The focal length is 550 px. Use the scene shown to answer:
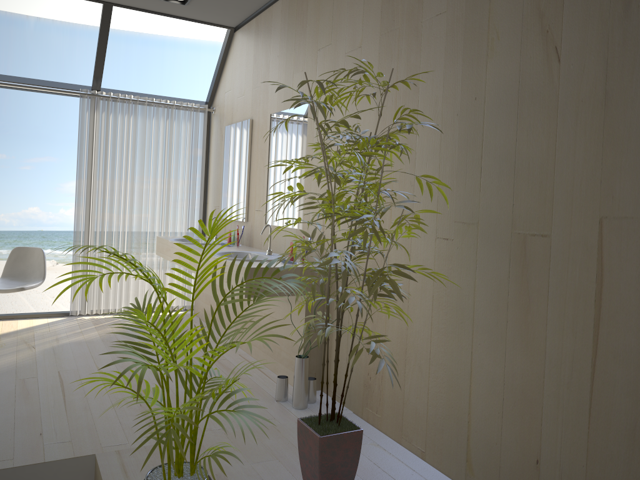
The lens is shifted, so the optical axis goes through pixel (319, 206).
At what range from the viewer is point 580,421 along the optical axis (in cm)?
187

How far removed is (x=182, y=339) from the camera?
5.88 feet

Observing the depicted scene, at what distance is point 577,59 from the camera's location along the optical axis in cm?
194

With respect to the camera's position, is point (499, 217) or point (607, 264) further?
point (499, 217)

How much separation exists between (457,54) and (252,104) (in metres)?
2.53

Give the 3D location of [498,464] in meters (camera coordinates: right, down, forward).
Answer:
(0.70, 1.01, 2.18)

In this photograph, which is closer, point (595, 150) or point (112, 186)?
point (595, 150)

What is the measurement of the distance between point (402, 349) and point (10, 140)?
1396cm

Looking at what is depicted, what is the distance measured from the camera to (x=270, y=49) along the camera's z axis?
172 inches

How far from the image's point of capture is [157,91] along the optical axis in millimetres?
15085

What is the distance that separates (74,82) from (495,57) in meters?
14.3

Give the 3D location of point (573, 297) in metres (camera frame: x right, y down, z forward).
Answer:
(0.88, 0.31, 1.91)

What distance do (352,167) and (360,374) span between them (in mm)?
1405

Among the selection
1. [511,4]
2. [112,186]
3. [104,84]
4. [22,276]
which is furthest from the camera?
[104,84]

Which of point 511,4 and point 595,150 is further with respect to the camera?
point 511,4

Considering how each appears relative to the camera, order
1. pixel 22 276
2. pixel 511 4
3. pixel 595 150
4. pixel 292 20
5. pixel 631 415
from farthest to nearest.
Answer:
pixel 22 276, pixel 292 20, pixel 511 4, pixel 595 150, pixel 631 415

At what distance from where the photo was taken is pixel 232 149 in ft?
16.5

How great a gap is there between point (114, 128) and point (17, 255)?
55.2 inches

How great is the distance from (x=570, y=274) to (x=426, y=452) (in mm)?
1162

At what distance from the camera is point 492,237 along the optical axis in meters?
2.25

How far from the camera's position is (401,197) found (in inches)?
110

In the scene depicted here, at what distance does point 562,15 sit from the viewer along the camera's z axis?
200cm

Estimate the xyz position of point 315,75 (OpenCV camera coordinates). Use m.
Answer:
(-0.03, -0.87, 3.68)
